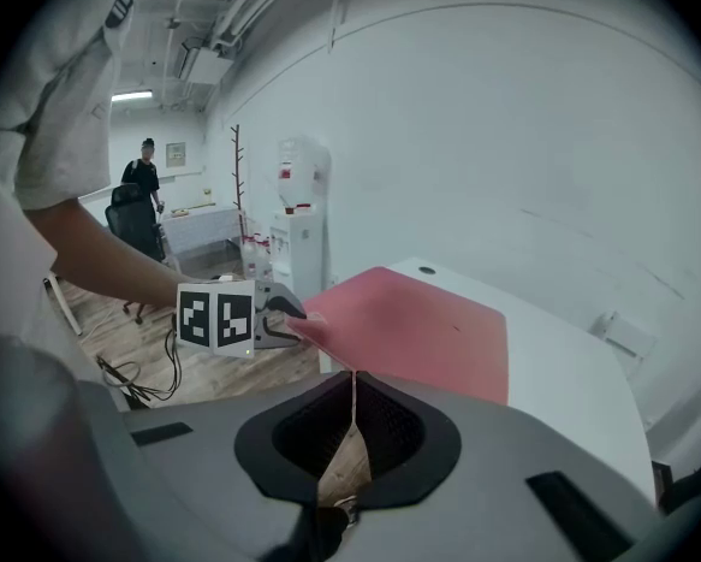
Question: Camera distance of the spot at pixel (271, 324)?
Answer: It's 138.7 centimeters away.

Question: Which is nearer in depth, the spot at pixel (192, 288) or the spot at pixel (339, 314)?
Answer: The spot at pixel (192, 288) is the nearer one.

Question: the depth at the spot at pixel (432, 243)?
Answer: The camera is 82.5 centimeters from the spot at pixel (432, 243).

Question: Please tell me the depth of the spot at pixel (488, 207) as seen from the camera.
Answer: Somewhere near 61.0 centimeters.

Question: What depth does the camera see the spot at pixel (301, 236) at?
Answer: Roughly 115.0 centimeters from the viewpoint.

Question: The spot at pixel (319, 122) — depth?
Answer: Its depth is about 99.7 centimeters.

